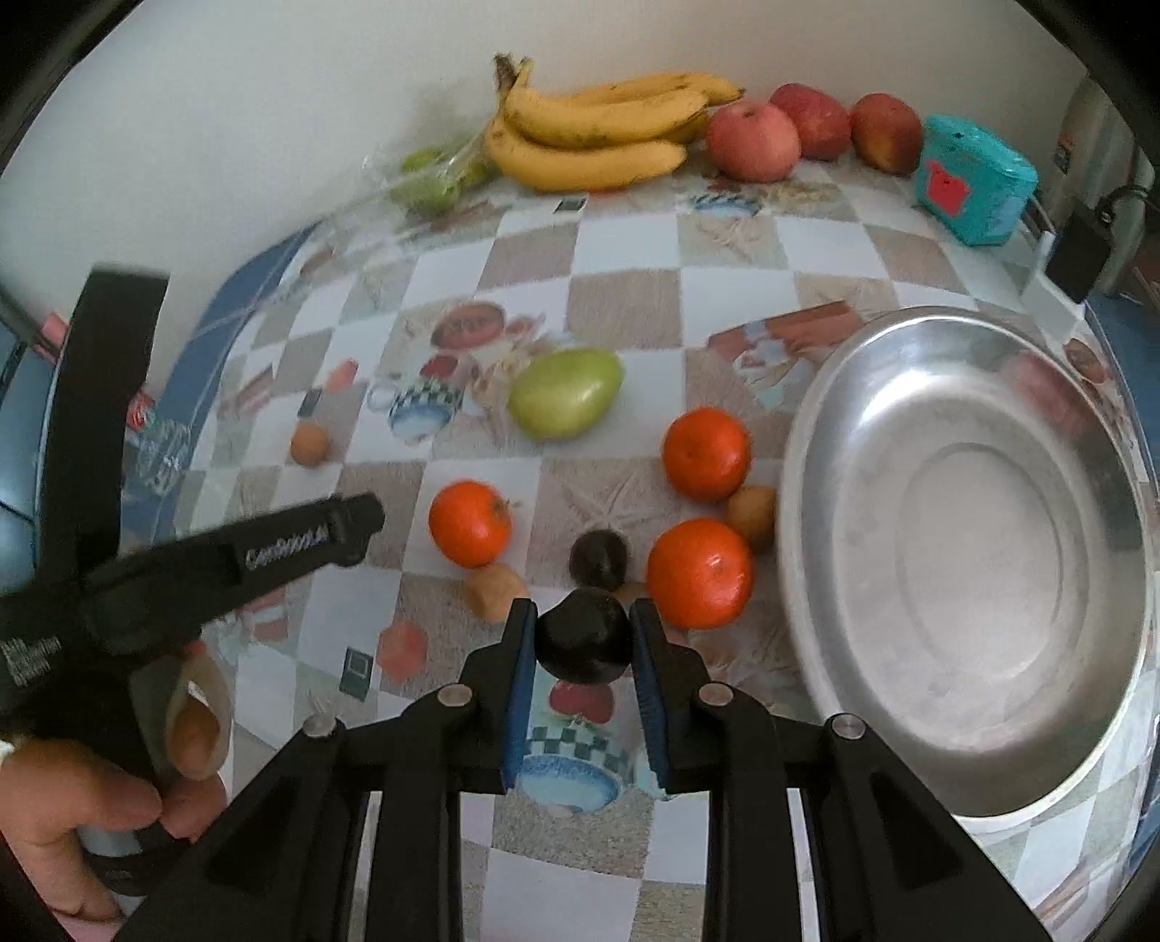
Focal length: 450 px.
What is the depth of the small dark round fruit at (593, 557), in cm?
17.4
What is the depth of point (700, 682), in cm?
8.4
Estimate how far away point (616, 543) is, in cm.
17.0
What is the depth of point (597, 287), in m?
0.243
